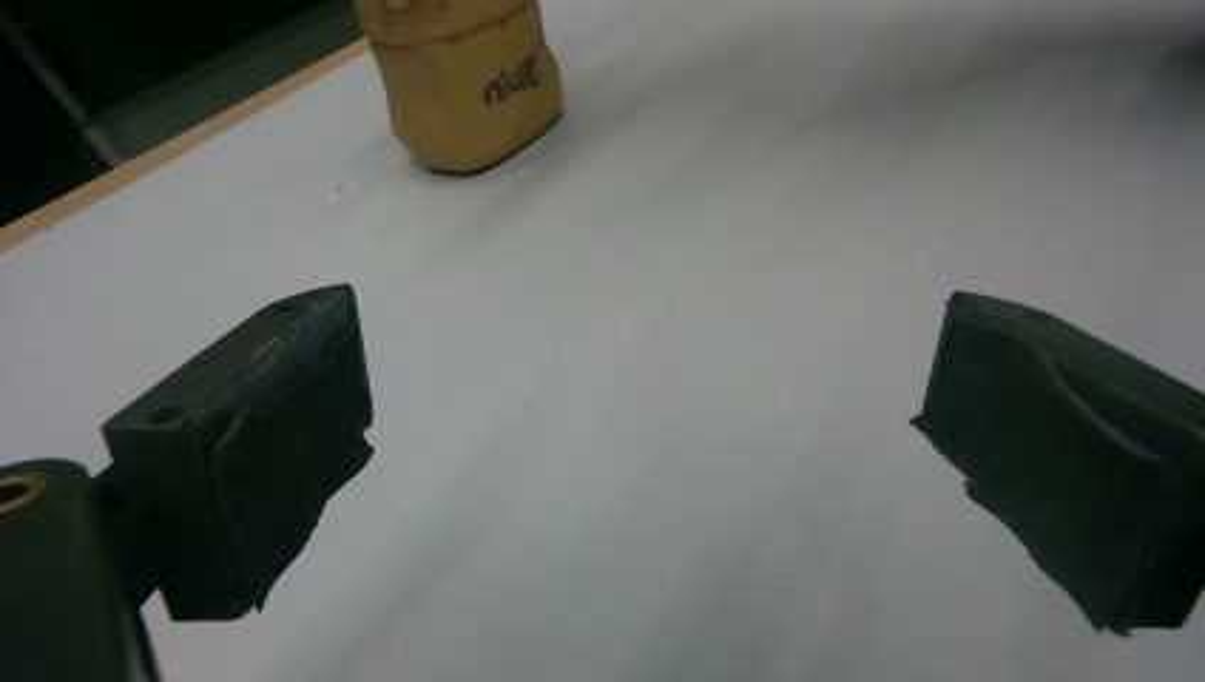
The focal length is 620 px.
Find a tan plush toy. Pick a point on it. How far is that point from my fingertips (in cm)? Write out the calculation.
Where the fingertips would meet: at (658, 376), depth ≈ 11.2 cm
Tan plush toy: at (461, 75), depth ≈ 25.5 cm
Ahead = object depth - fingertip depth = 25.5 - 11.2 = 14.3 cm
Right of the fingertips ≈ -6.8 cm
Down from the fingertips ≈ -11.7 cm
Straight-line distance = √(ahead² + right² + down²) = √(14.3² + (-6.8)² + (-11.7)²) = 19.7 cm
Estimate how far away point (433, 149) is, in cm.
27.7
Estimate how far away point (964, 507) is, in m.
0.14
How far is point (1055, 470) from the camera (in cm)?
7.0
